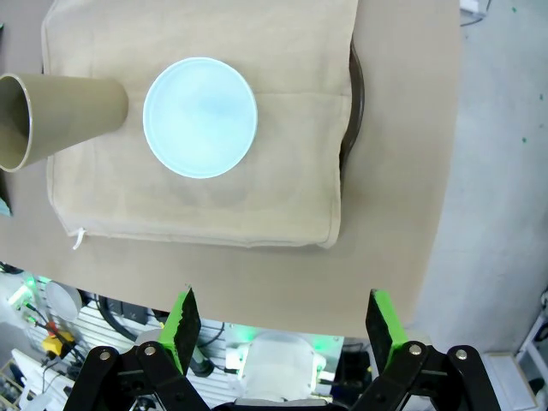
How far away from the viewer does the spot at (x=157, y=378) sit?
Approximately 8.0 centimeters
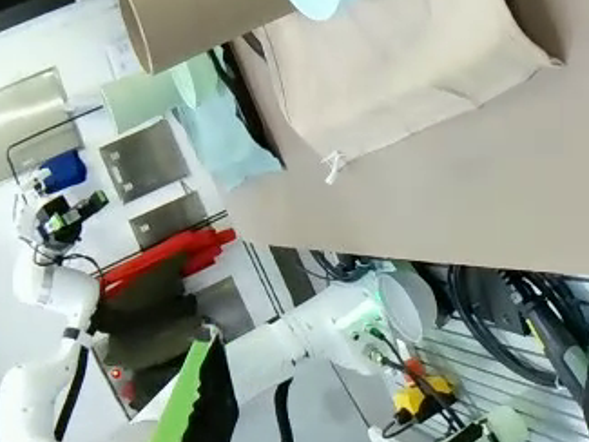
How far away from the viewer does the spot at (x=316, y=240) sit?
Approximately 90.6 centimeters
